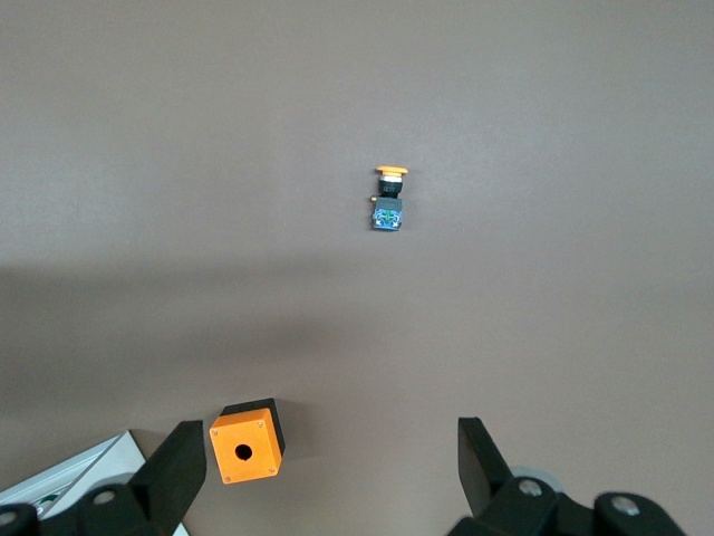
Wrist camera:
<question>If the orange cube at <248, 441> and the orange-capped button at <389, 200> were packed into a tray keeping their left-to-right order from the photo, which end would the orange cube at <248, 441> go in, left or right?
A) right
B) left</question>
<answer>B) left</answer>
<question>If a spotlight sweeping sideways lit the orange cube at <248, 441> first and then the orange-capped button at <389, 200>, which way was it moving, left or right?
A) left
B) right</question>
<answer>B) right</answer>
